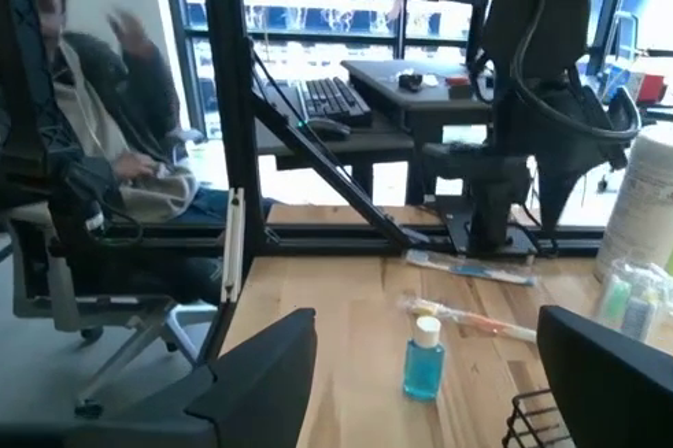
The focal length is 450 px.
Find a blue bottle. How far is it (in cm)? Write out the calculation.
Pixel: (425, 354)
Edge pixels: (405, 356), (442, 360)
Apparent size = sqrt((442 - 405)**2 + (360 - 356)**2) = 37 px
Physical size ~ 3.5 cm
Distance from the camera = focal length * physical size / apparent size = 450 * 3.5 / 37 = 42.6 cm
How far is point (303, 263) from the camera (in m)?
0.642
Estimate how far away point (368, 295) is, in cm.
58.3
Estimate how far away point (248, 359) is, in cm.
7.6
